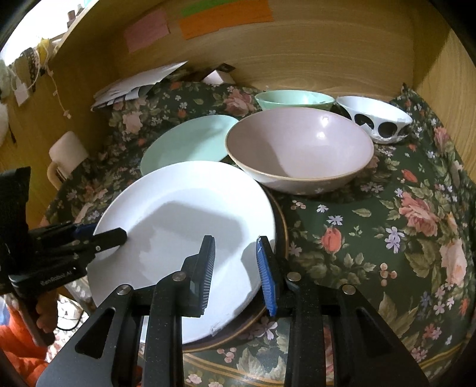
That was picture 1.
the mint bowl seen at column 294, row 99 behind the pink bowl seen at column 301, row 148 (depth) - 4.0 inches
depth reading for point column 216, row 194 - 7.1 inches
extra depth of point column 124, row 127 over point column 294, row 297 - 10.9 inches
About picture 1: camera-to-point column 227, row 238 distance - 5.8 inches
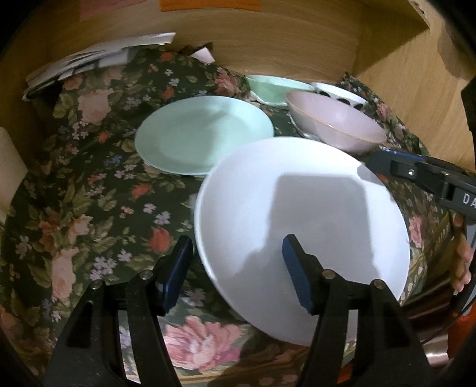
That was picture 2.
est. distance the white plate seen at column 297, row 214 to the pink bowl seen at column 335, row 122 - 8.2 inches
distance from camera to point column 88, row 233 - 5.2 inches
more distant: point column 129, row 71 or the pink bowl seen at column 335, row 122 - the pink bowl seen at column 335, row 122
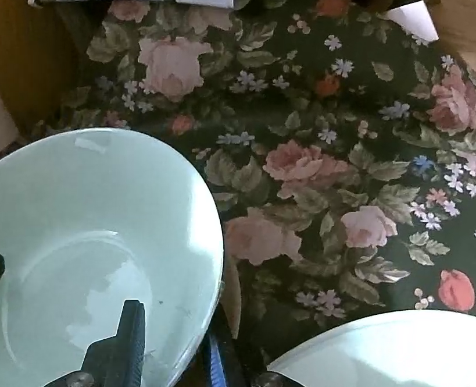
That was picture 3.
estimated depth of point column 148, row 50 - 10.0 inches
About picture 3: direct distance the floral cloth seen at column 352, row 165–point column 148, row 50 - 6.7 inches
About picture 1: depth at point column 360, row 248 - 4.7 inches
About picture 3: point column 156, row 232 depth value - 6.1 inches
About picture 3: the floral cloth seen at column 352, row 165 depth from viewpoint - 9.8 inches
